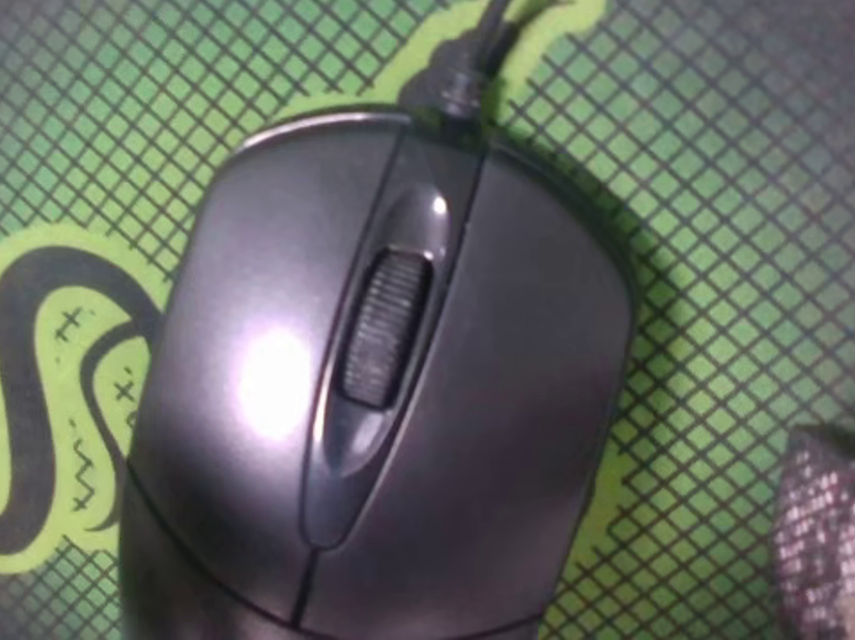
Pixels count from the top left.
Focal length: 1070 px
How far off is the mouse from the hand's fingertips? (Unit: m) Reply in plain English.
Looks like 0.015 m.
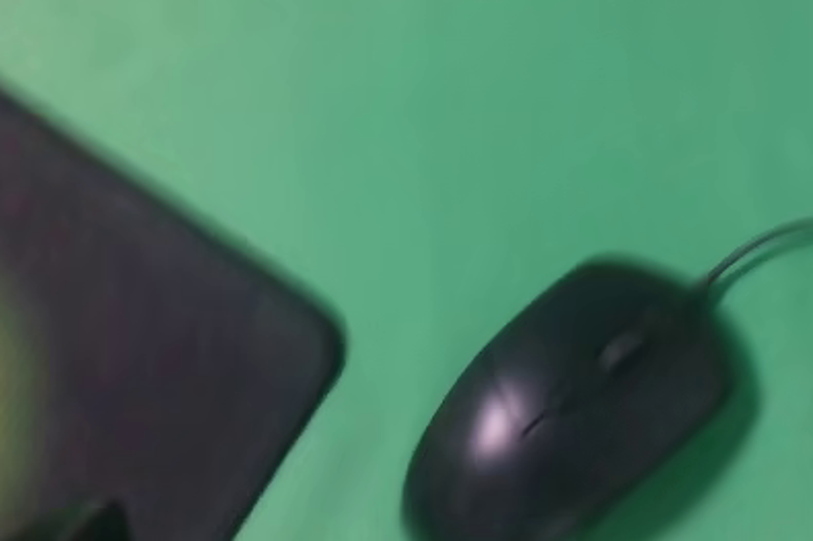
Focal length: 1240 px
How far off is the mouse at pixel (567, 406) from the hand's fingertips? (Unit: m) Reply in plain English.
Looks like 0.228 m.
